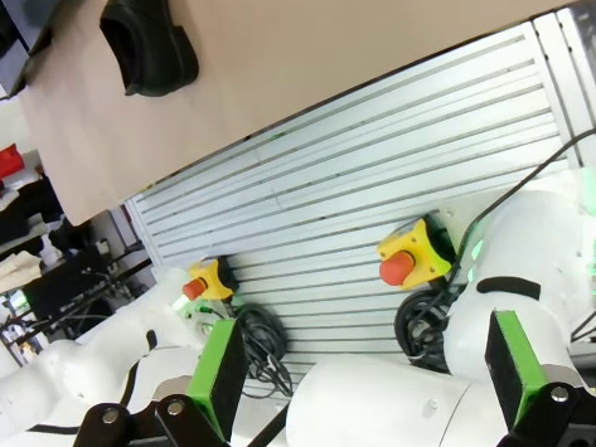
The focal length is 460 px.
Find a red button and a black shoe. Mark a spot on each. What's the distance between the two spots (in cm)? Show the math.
Red button: pixel (400, 265), depth ~ 58.4 cm
Black shoe: pixel (153, 50), depth ~ 49.3 cm
Gap across the image ~ 39.9 cm
Depth gap = 58.4 - 49.3 = 9.1 cm
Straight-line distance = sqrt(gap across the image**2 + depth gap**2) = sqrt(39.9**2 + 9.1**2) = 40.9 cm
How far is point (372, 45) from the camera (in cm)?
43.6
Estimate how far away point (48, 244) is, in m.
2.912
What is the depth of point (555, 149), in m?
0.512
